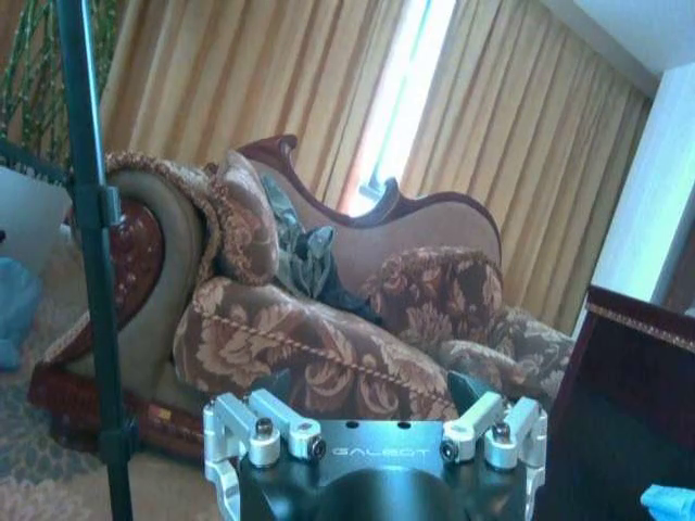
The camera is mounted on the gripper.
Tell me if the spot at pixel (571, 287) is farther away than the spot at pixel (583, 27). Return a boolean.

True

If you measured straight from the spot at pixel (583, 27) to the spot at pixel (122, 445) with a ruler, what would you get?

About 323 cm.

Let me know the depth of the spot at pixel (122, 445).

About 43 cm.

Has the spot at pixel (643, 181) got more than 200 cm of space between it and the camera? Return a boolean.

True

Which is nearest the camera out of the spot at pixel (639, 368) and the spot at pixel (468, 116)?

The spot at pixel (639, 368).

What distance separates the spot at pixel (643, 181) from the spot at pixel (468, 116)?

About 123 cm.

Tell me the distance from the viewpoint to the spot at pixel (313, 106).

About 235 cm.

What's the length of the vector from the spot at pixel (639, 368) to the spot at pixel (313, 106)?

About 208 cm.

